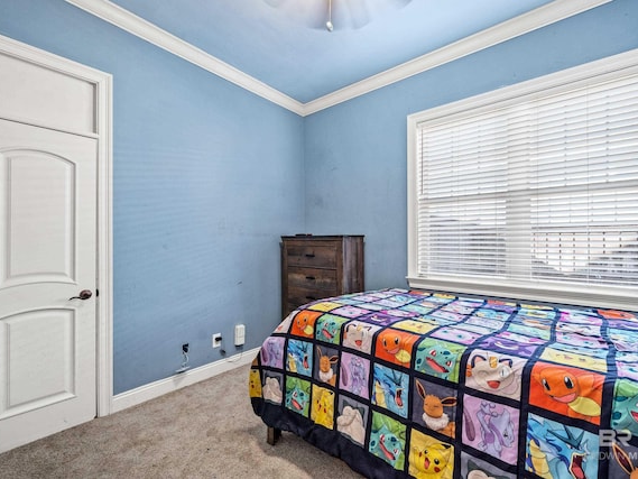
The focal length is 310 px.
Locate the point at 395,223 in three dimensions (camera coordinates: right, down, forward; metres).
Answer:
(0.71, -0.14, 2.90)

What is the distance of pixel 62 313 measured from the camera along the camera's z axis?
192 centimetres

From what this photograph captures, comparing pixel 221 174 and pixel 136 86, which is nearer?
pixel 136 86

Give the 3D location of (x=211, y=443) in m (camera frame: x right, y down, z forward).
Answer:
(-0.62, 1.18, 1.78)

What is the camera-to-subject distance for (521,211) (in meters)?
2.27

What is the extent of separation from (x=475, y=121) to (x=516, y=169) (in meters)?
0.50

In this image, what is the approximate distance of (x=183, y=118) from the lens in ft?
8.22

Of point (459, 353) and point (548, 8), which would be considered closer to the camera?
point (459, 353)

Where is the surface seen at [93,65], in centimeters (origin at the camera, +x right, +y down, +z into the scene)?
(-149, -114, 202)

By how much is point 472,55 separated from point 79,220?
10.1 feet

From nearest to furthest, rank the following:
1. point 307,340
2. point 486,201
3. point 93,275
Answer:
1. point 307,340
2. point 93,275
3. point 486,201

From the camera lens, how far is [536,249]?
7.24 ft

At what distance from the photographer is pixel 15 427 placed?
68.1 inches

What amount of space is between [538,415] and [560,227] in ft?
5.16

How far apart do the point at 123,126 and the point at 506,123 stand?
2.78 m

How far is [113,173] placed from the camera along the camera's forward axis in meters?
2.11

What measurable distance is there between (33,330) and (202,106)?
6.55ft

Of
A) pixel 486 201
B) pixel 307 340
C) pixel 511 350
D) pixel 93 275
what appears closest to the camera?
pixel 511 350

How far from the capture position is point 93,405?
6.62 ft

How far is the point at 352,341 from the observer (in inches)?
59.9

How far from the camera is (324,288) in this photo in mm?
2880

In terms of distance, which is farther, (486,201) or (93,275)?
(486,201)

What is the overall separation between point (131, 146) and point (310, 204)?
6.19ft
